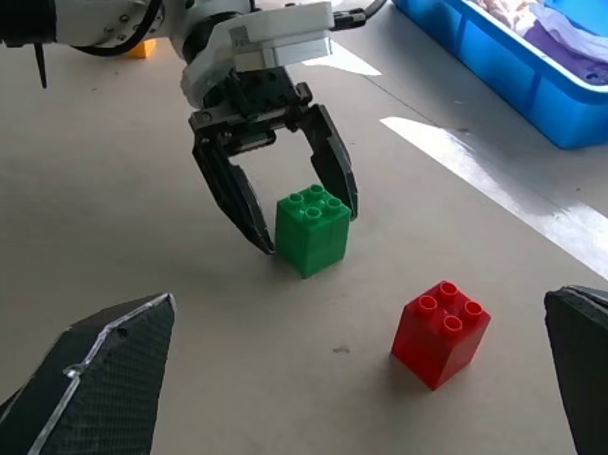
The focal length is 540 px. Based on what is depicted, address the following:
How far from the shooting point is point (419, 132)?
1.389 ft

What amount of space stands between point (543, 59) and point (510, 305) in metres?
0.22

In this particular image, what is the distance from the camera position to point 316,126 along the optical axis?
318 millimetres

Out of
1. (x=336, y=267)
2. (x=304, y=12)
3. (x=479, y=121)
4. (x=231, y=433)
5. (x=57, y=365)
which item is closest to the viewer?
(x=57, y=365)

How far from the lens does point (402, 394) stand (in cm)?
24.6

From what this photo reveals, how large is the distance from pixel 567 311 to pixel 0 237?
1.005 feet

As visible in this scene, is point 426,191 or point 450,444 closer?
point 450,444

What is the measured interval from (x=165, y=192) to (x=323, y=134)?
0.350ft

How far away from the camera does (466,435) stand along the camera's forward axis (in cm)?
23.1

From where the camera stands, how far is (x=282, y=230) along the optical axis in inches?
11.65

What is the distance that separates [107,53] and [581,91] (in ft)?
1.04

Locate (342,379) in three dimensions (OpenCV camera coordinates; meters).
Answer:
(0.018, 0.071, 0.251)

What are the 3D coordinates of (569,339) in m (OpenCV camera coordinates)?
(0.045, 0.019, 0.088)

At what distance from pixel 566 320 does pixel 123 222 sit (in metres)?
0.28

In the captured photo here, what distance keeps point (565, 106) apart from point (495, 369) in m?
0.24

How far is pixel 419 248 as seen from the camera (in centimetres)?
32.0

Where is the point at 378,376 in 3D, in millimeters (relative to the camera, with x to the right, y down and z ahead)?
(35, 71, 253)

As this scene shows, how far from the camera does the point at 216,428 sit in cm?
22.9

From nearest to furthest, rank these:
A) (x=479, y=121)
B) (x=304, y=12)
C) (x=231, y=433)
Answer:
(x=231, y=433), (x=304, y=12), (x=479, y=121)

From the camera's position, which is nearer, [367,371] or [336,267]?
[367,371]

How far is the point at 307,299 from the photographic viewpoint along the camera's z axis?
0.29 m

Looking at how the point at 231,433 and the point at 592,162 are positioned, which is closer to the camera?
the point at 231,433

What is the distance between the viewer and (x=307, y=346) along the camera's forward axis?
0.867 feet
